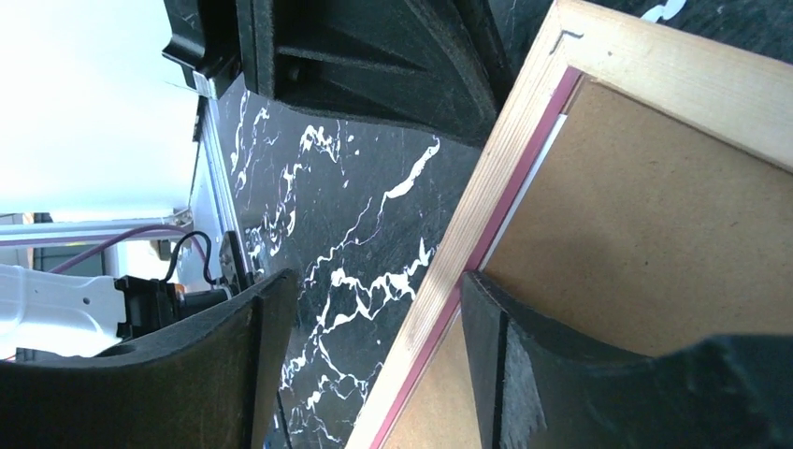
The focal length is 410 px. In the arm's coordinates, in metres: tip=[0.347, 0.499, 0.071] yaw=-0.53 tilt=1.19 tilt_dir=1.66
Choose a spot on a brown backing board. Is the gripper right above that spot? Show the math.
Brown backing board: pixel (642, 252)
Going straight down, the gripper lands at: (428, 271)
Gap right in the picture ≈ 0.077 m
Gap up in the picture ≈ 0.011 m
Picture right, in the arm's axes = (cos(yaw), sin(yaw)) = (cos(-0.53), sin(-0.53)) = (0.863, -0.506)
Picture up, in the arm's axes = (-sin(yaw), cos(yaw)) = (0.506, 0.863)
Move = gap right × picture right + gap up × picture up = 0.077 × (0.863, -0.506) + 0.011 × (0.506, 0.863) = (0.072, -0.029) m
New position = tip + move = (0.347, 0.499) + (0.072, -0.029) = (0.419, 0.470) m
Distance to move = √(0.072² + (-0.029)²) = 0.078 m
Lined up (within 0.02 m)? 0.078 ≥ 0.02, so no
